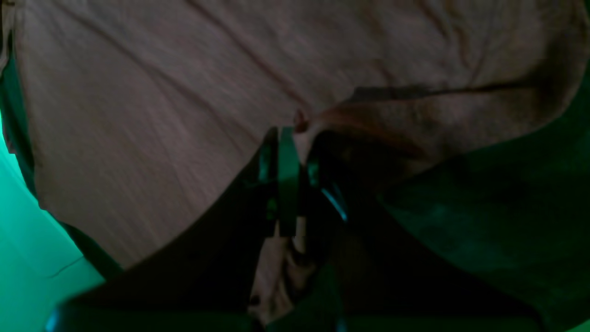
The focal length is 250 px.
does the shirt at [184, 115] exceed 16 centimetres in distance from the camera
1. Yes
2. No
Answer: 1
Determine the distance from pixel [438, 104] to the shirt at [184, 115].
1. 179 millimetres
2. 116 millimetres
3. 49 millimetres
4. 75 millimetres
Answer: 1
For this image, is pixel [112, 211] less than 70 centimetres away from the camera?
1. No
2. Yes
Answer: 2
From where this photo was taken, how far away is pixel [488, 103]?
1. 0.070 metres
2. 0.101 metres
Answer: 2
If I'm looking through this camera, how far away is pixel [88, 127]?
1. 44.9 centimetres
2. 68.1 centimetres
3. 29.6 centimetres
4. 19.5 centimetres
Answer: 3
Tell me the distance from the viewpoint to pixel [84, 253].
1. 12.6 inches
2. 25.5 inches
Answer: 2
